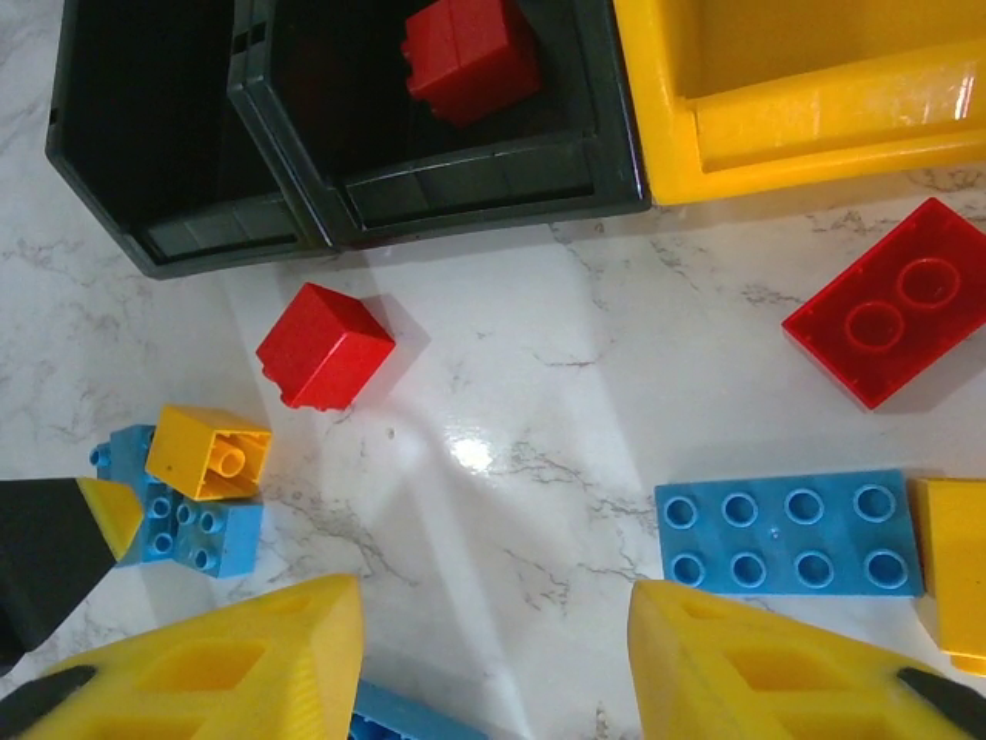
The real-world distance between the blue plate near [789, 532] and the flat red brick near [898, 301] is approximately 0.07m.
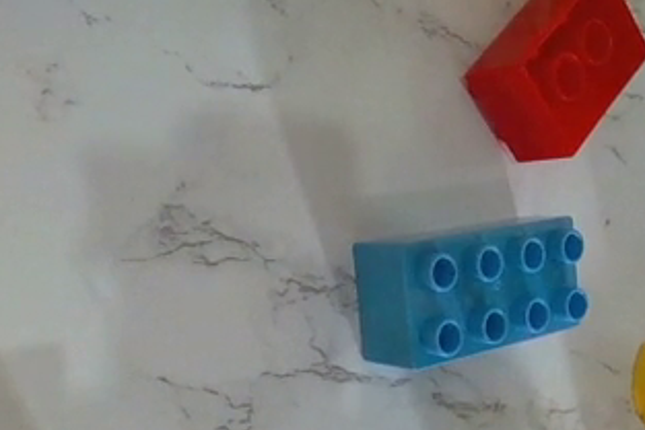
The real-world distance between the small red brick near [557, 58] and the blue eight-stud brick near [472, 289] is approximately 0.07m.
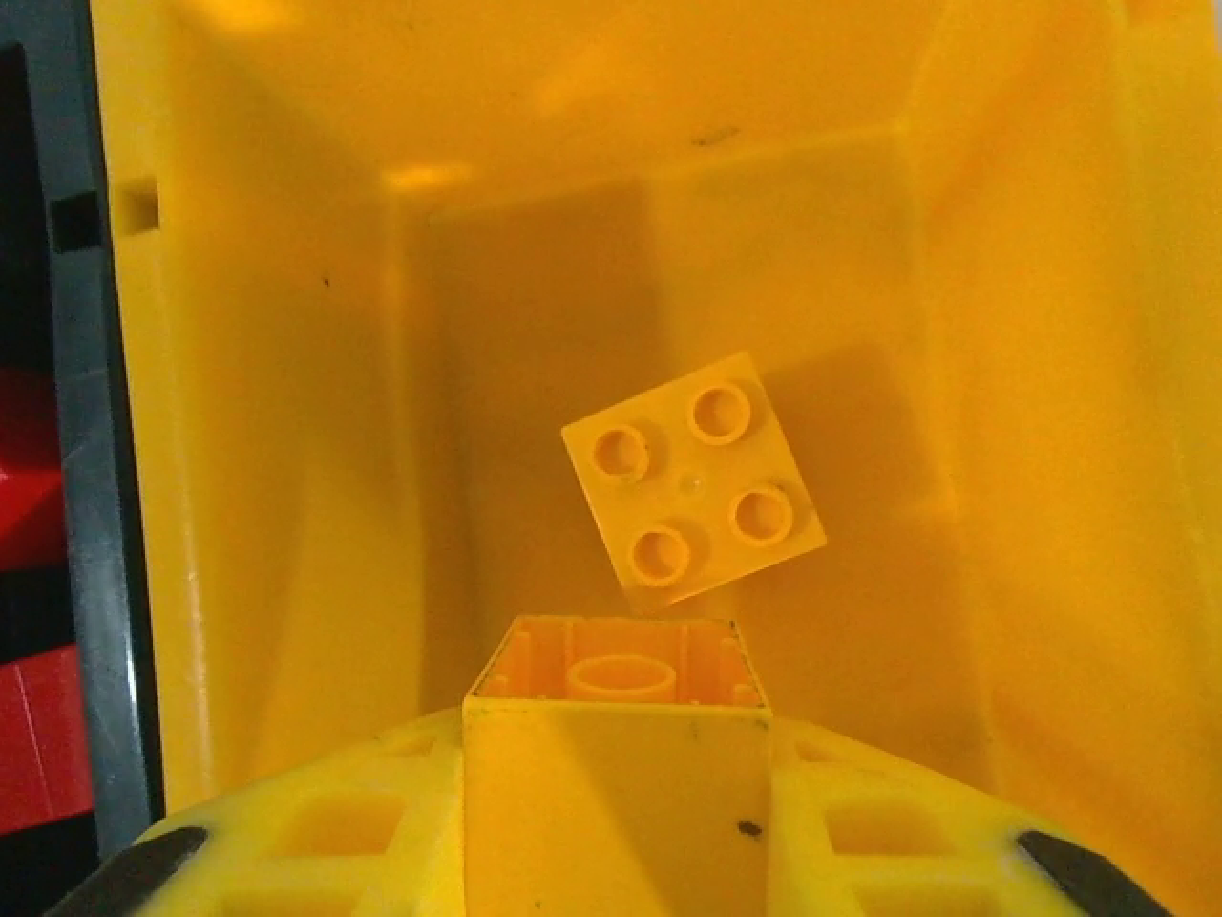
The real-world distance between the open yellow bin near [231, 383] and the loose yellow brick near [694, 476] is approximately 0.06m.
